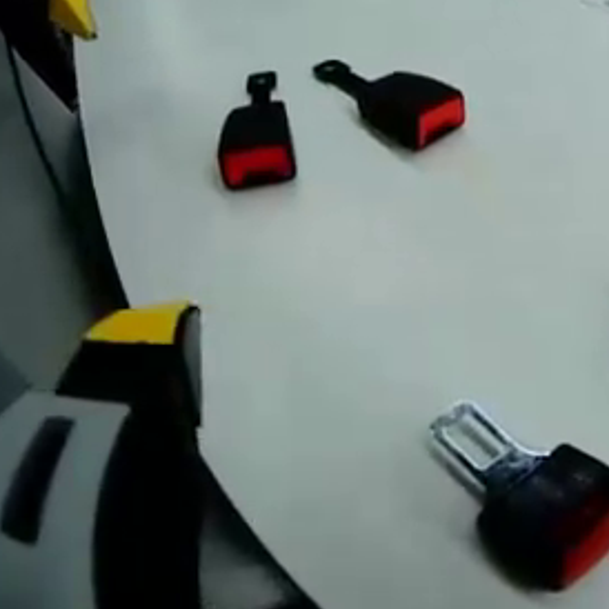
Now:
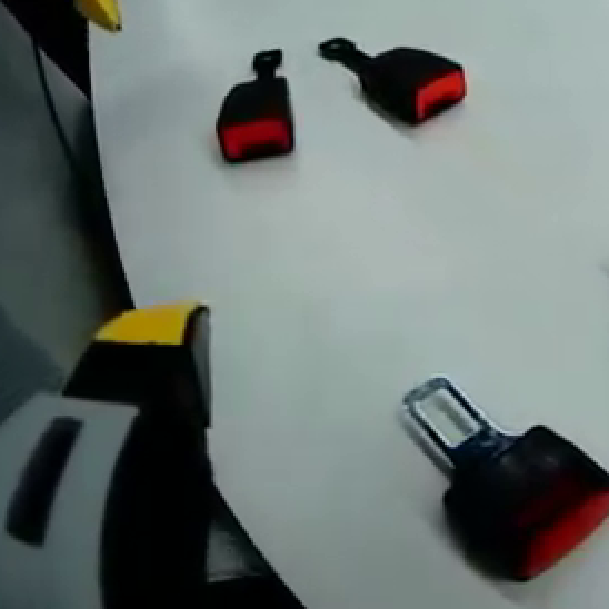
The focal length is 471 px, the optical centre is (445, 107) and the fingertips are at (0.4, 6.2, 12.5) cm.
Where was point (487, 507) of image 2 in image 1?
[519, 524]
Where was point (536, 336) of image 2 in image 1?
[550, 359]
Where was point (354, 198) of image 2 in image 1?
[360, 226]
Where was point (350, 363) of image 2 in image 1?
[370, 391]
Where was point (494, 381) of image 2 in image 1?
[512, 403]
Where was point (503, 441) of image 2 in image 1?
[530, 461]
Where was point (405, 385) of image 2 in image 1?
[430, 413]
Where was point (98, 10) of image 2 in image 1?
[75, 20]
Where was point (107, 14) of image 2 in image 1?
[83, 24]
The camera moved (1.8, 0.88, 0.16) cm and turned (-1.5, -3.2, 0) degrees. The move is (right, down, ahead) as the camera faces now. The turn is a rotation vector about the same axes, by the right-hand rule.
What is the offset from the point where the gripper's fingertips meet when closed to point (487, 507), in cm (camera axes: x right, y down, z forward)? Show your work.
In image 1: (519, 524)
Lens distortion: too large to triangulate
Estimated depth ≈ 11.0 cm
Right of the camera ≈ 1.4 cm
Down from the camera ≈ 12.9 cm
Offset = (right, down, depth) - fingertips = (1.4, 12.9, 11.0) - (0.4, 6.2, 12.5) = (1.0, 6.7, -1.5) cm
Between the fingers? no
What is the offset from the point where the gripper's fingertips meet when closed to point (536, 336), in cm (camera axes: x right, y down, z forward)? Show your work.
In image 1: (550, 359)
Lens distortion: too large to triangulate
Estimated depth ≈ 18.9 cm
Right of the camera ≈ 4.1 cm
Down from the camera ≈ 10.2 cm
Offset = (right, down, depth) - fingertips = (4.1, 10.2, 18.9) - (0.4, 6.2, 12.5) = (3.7, 4.0, 6.4) cm
Between the fingers? no
